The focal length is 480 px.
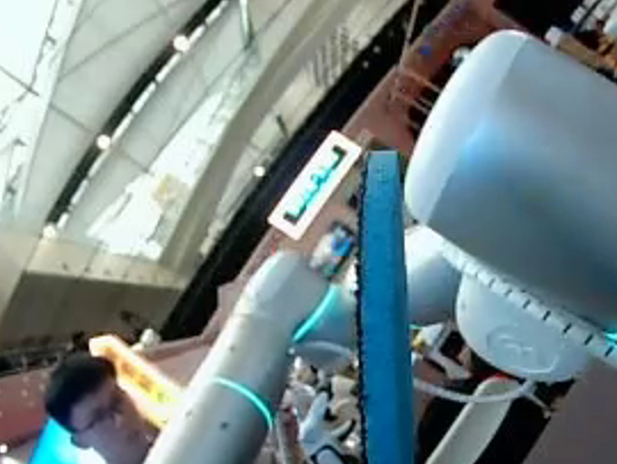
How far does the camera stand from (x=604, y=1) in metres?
4.536

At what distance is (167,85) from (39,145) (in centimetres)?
190.2

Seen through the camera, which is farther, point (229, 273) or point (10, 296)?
point (229, 273)

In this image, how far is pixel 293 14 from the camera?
6356mm

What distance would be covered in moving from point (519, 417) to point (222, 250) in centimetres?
657.4

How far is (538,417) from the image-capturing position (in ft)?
4.460

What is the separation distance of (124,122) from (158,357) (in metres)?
3.175

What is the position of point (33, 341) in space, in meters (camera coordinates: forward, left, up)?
(5.538, 3.722, -1.261)

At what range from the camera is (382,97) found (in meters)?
7.413

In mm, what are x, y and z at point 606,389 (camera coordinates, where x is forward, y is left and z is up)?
(711, -533, -275)

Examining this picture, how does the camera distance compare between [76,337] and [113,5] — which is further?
[76,337]

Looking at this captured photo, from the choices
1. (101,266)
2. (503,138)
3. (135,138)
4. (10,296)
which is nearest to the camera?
(503,138)

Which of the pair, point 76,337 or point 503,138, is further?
point 76,337

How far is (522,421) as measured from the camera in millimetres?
1334

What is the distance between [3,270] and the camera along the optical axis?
4840mm

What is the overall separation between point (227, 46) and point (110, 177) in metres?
2.336

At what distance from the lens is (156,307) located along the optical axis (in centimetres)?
764.7

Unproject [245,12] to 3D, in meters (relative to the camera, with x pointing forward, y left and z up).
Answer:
(6.327, 0.991, 3.117)

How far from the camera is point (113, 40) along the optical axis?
477.2cm

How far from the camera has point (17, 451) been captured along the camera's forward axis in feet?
9.307

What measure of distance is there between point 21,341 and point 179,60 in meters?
4.050

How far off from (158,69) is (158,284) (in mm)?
3452

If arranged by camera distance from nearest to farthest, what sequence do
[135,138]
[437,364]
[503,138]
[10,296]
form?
[503,138]
[437,364]
[10,296]
[135,138]
